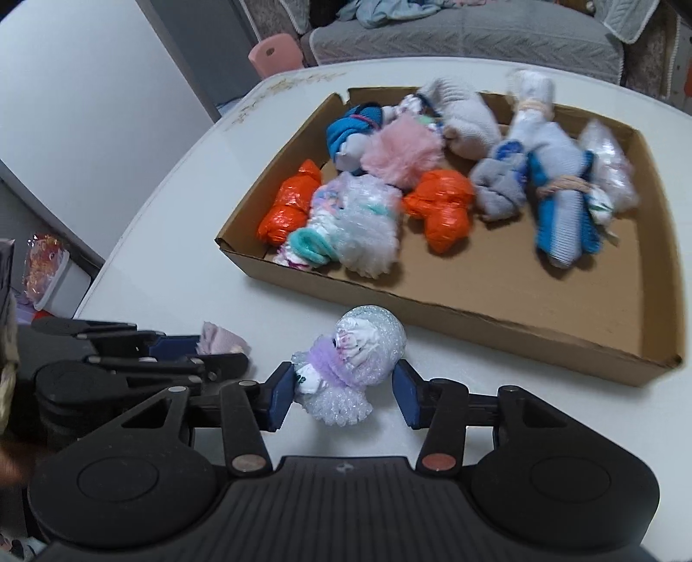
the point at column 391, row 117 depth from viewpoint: 27.4 centimeters
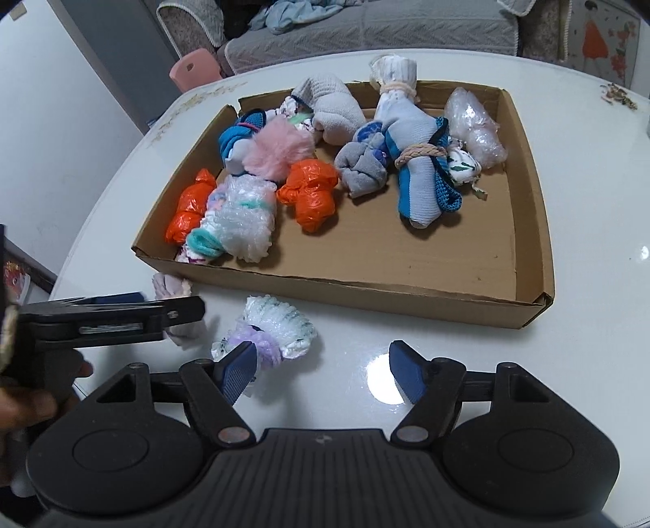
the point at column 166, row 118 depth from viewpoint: 49.9 centimeters
